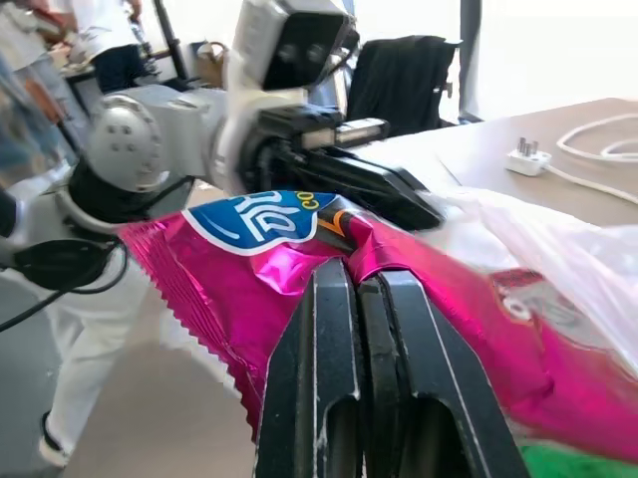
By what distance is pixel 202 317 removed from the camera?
0.10 m

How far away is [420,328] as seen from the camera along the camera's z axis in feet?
0.22

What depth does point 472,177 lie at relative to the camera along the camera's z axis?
545mm

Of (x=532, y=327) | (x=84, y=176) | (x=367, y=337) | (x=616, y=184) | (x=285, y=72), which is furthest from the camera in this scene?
(x=616, y=184)

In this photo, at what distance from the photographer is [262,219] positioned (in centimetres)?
12.7

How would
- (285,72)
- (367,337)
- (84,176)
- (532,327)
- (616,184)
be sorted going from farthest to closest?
1. (616,184)
2. (84,176)
3. (285,72)
4. (532,327)
5. (367,337)

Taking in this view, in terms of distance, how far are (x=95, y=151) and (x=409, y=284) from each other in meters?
0.25

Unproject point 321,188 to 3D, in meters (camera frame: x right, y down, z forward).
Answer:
(0.004, -0.024, 0.188)

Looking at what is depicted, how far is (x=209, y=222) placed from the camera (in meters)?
0.12

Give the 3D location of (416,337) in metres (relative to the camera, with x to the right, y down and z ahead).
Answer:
(0.017, 0.016, 0.065)

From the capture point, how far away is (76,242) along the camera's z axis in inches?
11.88

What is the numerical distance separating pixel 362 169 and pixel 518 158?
1.443 ft

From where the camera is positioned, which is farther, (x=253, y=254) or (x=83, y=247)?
(x=83, y=247)

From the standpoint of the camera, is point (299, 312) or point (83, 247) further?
point (83, 247)

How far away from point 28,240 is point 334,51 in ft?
0.84

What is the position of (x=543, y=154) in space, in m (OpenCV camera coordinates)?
(0.307, -0.113, 0.519)

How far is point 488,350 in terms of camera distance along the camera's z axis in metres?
0.09

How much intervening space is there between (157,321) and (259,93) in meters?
0.27

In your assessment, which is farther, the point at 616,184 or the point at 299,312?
the point at 616,184

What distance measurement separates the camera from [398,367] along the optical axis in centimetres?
6.2

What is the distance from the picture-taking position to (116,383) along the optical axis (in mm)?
320

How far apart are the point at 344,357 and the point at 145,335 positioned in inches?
13.80

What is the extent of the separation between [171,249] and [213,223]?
1.5 centimetres
